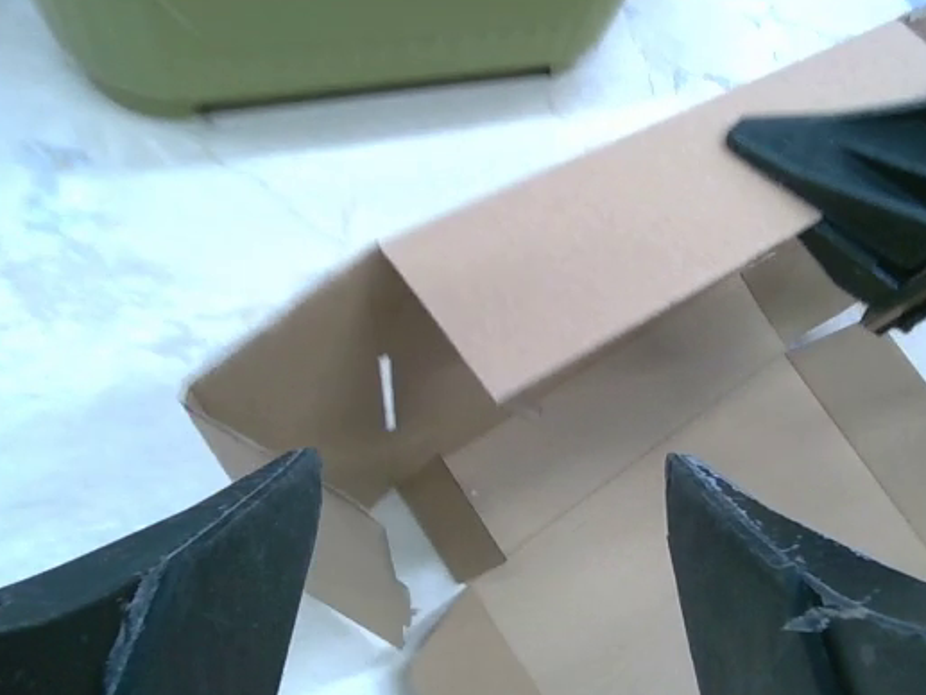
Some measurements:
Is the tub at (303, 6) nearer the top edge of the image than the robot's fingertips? yes
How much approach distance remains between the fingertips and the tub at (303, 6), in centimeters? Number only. 27.4
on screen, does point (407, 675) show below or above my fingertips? below
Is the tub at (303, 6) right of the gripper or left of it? left
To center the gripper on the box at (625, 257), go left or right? right
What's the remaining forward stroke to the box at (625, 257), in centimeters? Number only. 8.2
